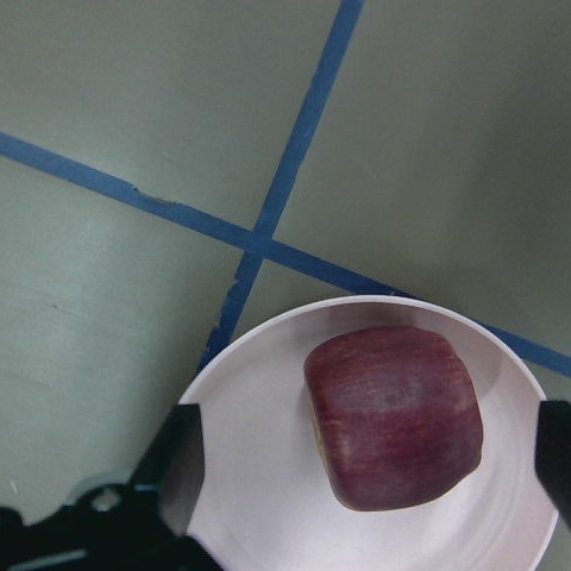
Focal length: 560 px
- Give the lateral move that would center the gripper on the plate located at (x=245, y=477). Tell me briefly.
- 5.5 centimetres left or so.
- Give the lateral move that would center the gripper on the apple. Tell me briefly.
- 1.2 centimetres right or so.
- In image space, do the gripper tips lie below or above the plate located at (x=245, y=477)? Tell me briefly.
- In the picture, the gripper tips are above the plate located at (x=245, y=477).
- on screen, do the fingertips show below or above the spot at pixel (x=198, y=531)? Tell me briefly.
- The fingertips appear above the spot at pixel (x=198, y=531) in the picture.
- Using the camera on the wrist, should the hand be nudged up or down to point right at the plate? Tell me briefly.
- In the picture, down.
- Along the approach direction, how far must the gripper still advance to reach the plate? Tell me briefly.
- 10.4 centimetres forward.
